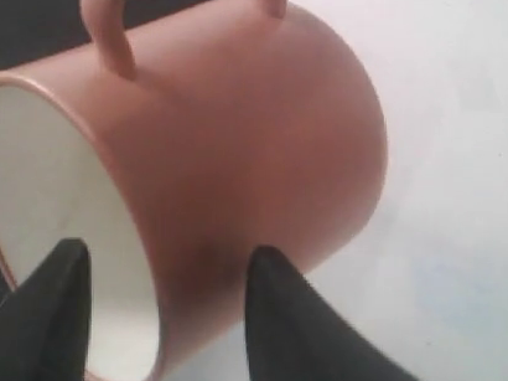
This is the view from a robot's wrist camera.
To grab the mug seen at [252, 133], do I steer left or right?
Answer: To line up with the mug seen at [252, 133], the gripper must shift right.
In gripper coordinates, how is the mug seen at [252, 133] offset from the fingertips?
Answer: The fingertips will meet the mug seen at [252, 133] after a gripper-frame move of 1.8 centimeters right, 2.5 centimeters up and 2.3 centimeters forward.
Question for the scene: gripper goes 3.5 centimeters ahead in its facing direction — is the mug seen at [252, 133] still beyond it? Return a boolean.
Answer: False
